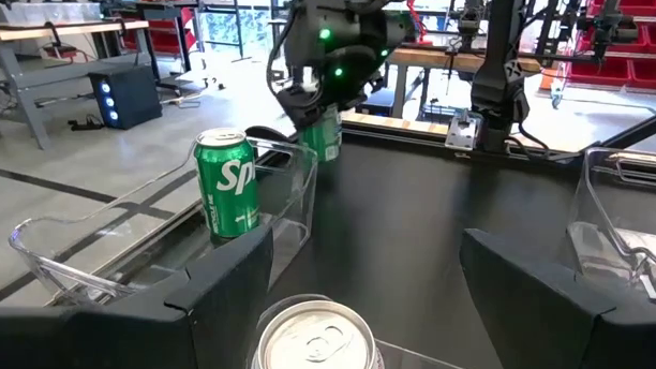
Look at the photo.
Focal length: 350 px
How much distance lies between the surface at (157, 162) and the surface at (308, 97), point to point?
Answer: About 2.38 m
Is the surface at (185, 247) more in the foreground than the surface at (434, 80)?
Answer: Yes
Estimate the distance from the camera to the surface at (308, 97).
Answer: About 0.44 m
